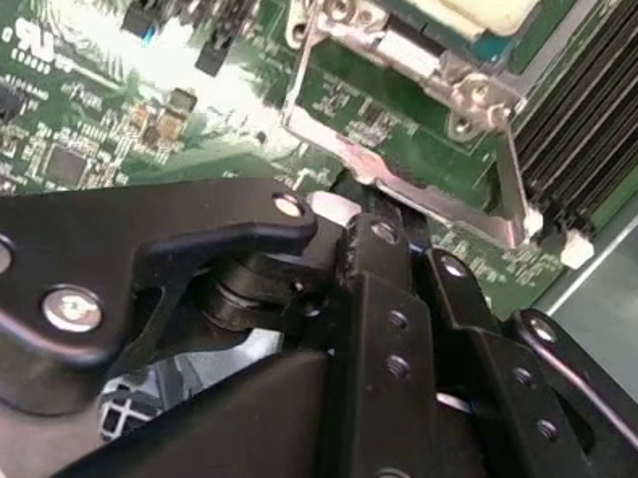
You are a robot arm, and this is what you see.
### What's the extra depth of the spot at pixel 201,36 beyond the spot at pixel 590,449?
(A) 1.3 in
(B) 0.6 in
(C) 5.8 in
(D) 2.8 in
D

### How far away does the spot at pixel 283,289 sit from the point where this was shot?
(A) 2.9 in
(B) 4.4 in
B

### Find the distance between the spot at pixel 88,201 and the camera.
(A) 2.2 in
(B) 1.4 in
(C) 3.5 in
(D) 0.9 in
C

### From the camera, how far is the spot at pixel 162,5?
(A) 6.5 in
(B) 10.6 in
A

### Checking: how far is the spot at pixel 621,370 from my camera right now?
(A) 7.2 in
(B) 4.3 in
A

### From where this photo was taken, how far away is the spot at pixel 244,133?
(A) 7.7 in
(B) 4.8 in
A

